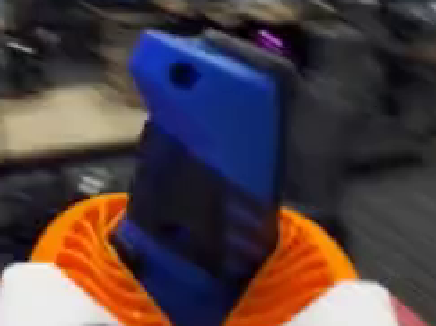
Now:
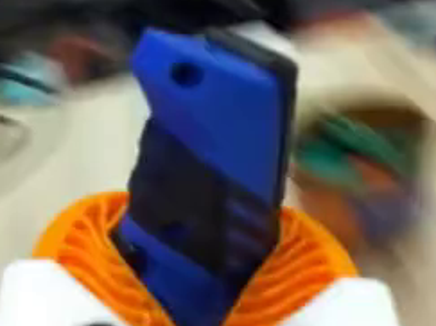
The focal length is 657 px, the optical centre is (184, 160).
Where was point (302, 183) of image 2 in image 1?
out of view
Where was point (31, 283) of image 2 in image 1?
on the gripper
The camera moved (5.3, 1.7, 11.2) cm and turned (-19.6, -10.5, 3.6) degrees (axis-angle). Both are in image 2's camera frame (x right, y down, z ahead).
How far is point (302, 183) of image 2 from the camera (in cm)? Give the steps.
Match in image 1: out of view, so can't triangulate
Depth by eye ≈ 57.6 cm
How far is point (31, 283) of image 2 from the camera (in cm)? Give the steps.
Match in image 1: it moves with the camera, so can't triangulate
Depth by eye ≈ 14.8 cm
